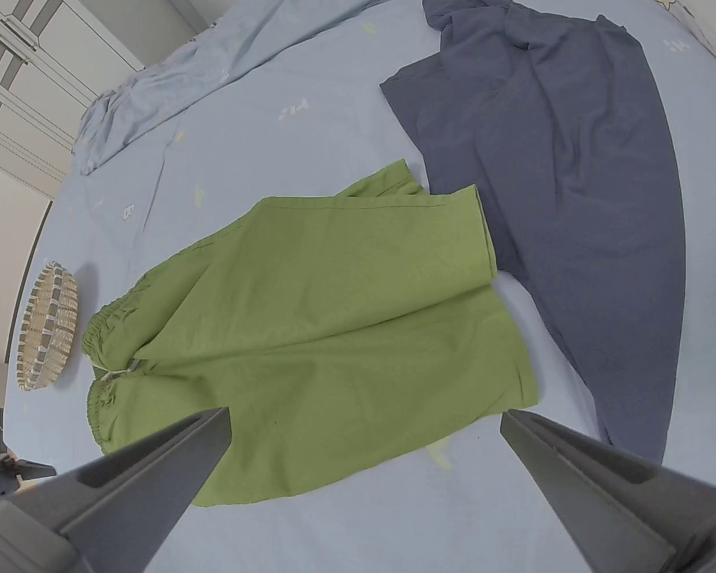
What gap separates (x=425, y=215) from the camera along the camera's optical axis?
0.821ft

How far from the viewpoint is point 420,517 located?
0.640 feet

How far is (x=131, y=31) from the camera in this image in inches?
30.57

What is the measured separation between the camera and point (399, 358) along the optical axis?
0.233 metres

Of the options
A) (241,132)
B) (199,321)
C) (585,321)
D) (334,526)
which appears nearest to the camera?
(585,321)

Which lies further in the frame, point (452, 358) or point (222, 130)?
point (222, 130)

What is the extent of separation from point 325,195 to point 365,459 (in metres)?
0.264

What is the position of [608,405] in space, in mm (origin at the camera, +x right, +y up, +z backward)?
(174, -86, -163)

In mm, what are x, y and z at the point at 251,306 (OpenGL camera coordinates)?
(-100, -19, -272)

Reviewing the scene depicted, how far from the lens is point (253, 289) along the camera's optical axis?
0.279 m

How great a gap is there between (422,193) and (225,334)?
0.227 metres

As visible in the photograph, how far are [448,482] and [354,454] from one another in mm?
76

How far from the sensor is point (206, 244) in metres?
0.331

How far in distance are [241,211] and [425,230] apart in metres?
0.248

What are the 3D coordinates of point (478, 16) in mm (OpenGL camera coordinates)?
(166, 367, -298)

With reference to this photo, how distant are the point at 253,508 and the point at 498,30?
0.618m

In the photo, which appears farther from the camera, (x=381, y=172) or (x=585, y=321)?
(x=381, y=172)

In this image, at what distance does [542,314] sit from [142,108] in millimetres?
963

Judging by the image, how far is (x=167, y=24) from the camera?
94.6cm

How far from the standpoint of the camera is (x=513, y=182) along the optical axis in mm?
238

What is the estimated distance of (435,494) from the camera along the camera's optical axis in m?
0.197

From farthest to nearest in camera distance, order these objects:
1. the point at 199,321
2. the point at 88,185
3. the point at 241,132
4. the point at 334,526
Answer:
the point at 88,185, the point at 241,132, the point at 199,321, the point at 334,526
